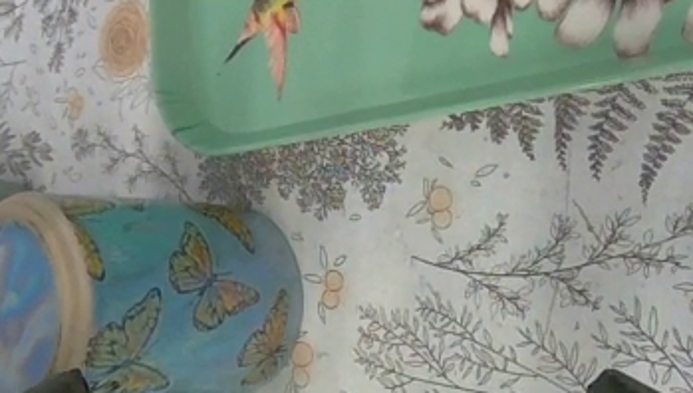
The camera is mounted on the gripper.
Which of point (66,153) and point (475,54) is the camera farther from? Reply in plain English. The farther one is point (66,153).
how far away is point (340,280) from the camera in this shot
Report lengths in cm. Roughly is fine. Reply in plain English. That's 36 cm.
If I'm looking through this camera, how far away is point (668,149), in cm? Roughly is fine. Reply in plain English. Its depth is about 28 cm.
Let me know whether point (8,272) is farther from the camera than 20 cm. (yes/no) Yes.
Point (16,330) — depth, in cm? Roughly is fine. Reply in plain English. Approximately 30 cm.
